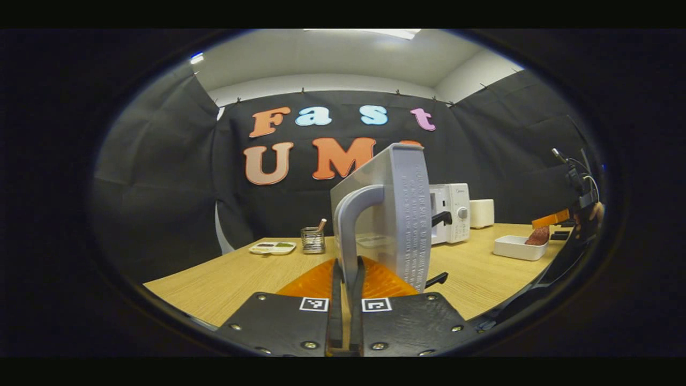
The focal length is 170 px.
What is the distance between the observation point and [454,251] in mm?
388

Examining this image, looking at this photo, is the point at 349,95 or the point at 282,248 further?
the point at 349,95

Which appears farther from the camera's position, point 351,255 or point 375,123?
point 375,123

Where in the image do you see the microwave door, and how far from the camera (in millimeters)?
[394,214], 120 millimeters

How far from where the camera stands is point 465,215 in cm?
43.7

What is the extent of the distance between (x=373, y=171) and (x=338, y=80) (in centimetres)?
184.5

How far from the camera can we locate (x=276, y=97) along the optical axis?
1.012 m

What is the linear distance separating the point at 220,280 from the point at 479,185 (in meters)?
1.433

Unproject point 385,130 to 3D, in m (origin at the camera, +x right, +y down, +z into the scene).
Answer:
(0.267, -0.482, 1.002)

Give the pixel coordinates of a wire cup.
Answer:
[312,239]

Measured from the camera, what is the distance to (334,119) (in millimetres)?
1014

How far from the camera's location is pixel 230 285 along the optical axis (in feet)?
0.858

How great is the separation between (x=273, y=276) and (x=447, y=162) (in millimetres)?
1154

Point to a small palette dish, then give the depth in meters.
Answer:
[273,246], 0.615 meters

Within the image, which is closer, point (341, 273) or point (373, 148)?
point (341, 273)

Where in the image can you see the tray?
[516,247]

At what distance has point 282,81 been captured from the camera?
1298mm

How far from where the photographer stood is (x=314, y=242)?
0.578 metres

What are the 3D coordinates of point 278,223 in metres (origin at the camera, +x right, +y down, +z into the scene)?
(-0.383, 0.182, 0.947)

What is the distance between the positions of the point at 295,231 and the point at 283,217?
0.116 meters

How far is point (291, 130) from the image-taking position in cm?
97.8
